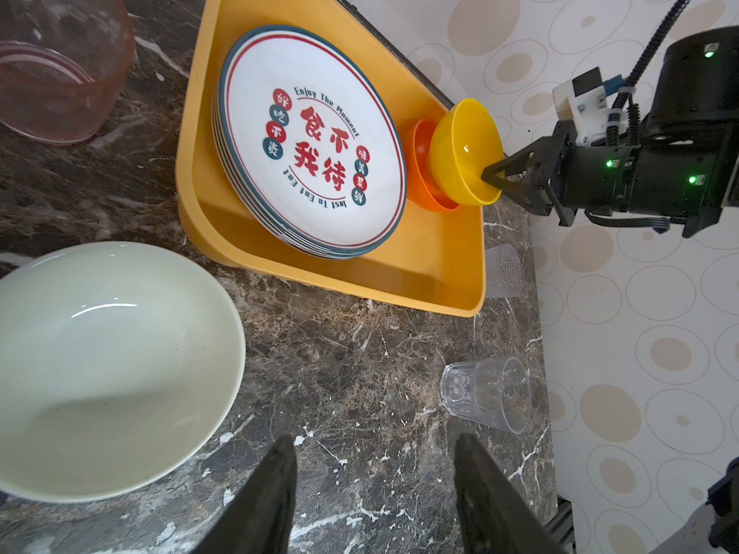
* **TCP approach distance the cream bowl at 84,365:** 3.4 in
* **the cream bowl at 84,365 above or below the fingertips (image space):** Above
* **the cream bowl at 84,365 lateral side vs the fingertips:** Left
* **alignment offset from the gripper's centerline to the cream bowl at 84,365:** Left 6.8 in; down 1.6 in
